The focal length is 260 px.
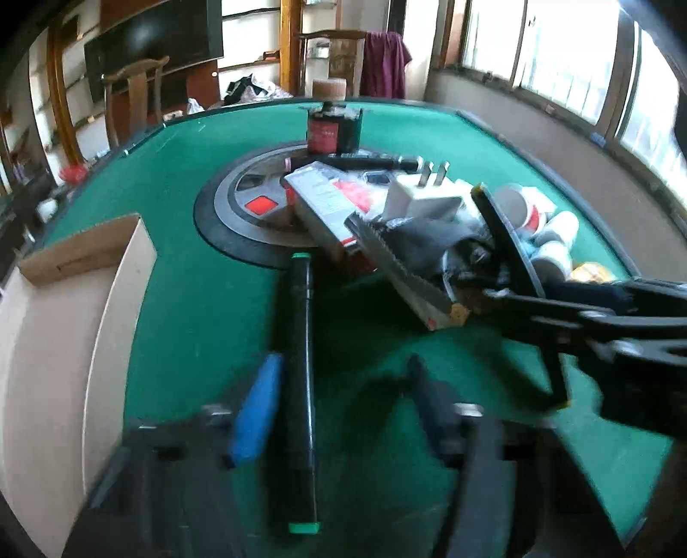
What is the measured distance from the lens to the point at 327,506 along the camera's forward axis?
8.3 cm

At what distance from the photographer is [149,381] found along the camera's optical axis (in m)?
0.11

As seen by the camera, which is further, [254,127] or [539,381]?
[254,127]

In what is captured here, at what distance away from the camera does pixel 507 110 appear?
37.88 inches

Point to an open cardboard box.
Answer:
(64, 343)

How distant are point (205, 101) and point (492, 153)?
2181 mm

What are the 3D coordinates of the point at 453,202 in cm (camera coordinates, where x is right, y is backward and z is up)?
(6.4, -13.6, 5.0)

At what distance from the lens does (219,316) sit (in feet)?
0.45

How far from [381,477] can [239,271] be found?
14.1 centimetres

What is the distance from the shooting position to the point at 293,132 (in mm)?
326

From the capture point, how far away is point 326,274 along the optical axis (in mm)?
161

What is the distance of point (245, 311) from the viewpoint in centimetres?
14.1

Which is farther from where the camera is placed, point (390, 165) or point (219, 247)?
point (390, 165)

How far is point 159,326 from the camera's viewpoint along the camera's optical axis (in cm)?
13.0

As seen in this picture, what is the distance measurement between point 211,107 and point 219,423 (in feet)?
7.32

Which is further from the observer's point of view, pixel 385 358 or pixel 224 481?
pixel 385 358

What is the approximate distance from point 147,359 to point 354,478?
0.12m

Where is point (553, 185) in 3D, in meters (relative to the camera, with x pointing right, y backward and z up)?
(0.354, -0.311, 0.174)
